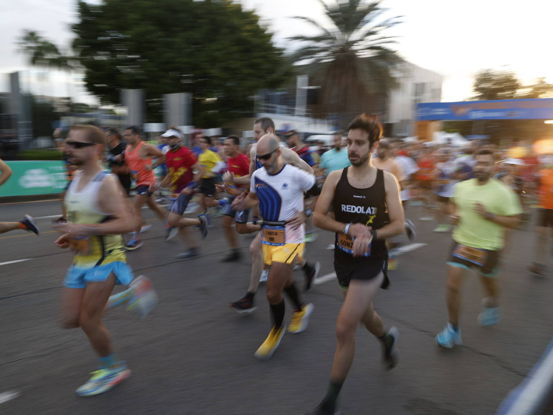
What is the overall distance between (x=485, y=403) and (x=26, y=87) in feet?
62.0

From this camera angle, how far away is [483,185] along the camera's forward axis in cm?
409

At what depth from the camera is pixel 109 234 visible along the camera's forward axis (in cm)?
295

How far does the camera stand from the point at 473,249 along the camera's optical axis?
3942mm

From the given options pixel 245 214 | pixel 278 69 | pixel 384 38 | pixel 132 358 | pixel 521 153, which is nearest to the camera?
pixel 132 358

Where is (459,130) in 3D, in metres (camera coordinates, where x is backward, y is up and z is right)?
(-47.92, 8.47, 20.08)

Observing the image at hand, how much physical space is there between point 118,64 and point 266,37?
374 inches

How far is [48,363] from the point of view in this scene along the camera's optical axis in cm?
359

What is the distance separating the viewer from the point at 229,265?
21.4ft

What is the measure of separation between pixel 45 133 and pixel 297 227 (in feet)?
62.2

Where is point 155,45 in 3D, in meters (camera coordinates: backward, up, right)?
(-25.79, 9.46, -7.11)

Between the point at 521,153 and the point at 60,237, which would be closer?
the point at 60,237

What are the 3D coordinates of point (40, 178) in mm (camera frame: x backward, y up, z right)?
(-14021, 926, -7503)

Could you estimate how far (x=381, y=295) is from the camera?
530cm

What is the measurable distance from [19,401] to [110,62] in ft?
87.0

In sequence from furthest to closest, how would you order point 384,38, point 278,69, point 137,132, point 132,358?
point 278,69 → point 384,38 → point 137,132 → point 132,358

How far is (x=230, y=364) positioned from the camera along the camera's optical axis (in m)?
3.58

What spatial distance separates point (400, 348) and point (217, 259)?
3.60 metres

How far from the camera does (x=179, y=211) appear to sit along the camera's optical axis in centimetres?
663

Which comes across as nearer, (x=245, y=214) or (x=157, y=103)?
(x=245, y=214)

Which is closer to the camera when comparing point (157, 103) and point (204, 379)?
point (204, 379)

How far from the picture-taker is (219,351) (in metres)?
3.79

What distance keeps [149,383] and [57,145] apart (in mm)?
7705
